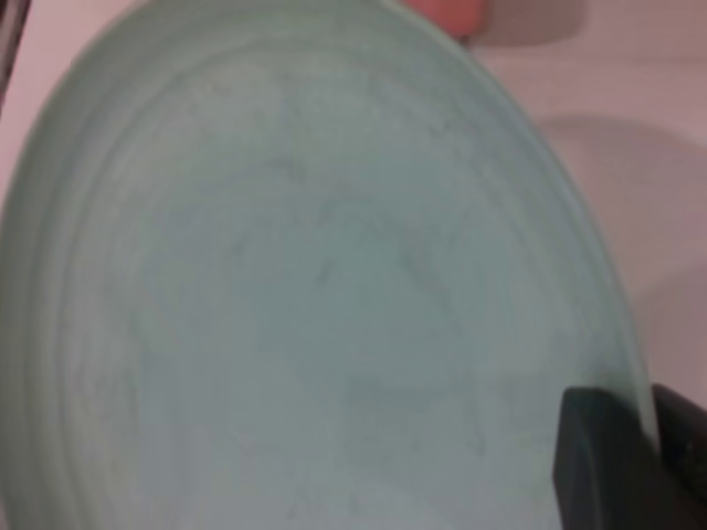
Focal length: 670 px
### Between the surface at (x=209, y=141) and the plate seen at (x=322, y=287), what's the distance, in inches?
2.1

### Between the surface at (x=681, y=432) and the surface at (x=145, y=162), what's the distance, in inches?
5.9

### Between the surface at (x=322, y=161) and the surface at (x=96, y=195), what's the distance, in inches?
3.1

### Between the surface at (x=426, y=445) and the surface at (x=327, y=476), what's the distance, in inches?
1.1

### How far back from the surface at (x=426, y=445) is the surface at (x=209, y=141) along the optical axis, in inches?
1.3

### Which one's further back, the surface at (x=327, y=476) or the surface at (x=681, y=432)?
surface at (x=327, y=476)

### hey which is further back, the surface at (x=96, y=195) or the plate seen at (x=322, y=287)
surface at (x=96, y=195)

### How far away does the surface at (x=322, y=161) sit from the point where this was shot, in inches?
6.4

